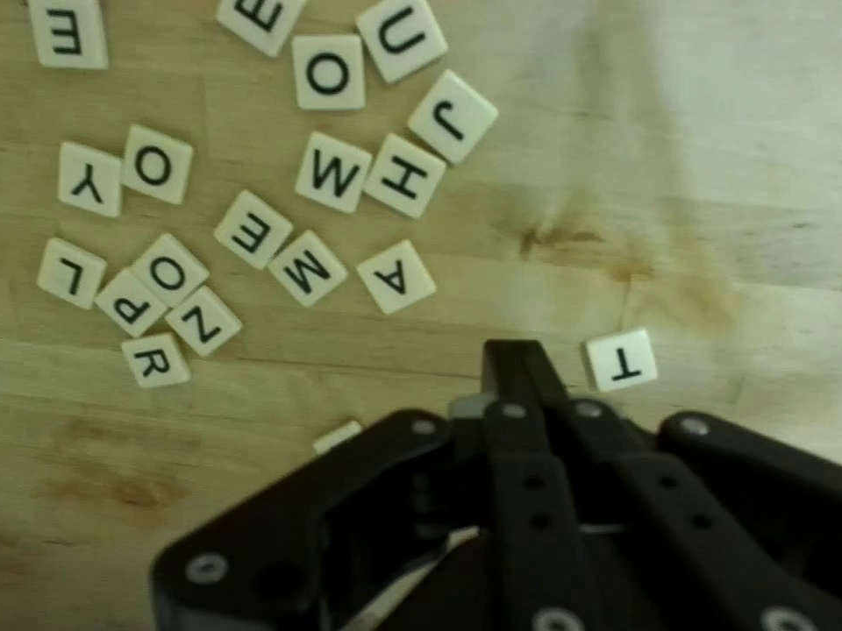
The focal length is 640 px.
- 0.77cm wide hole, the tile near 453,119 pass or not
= No.
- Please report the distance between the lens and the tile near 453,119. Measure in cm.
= 17.8
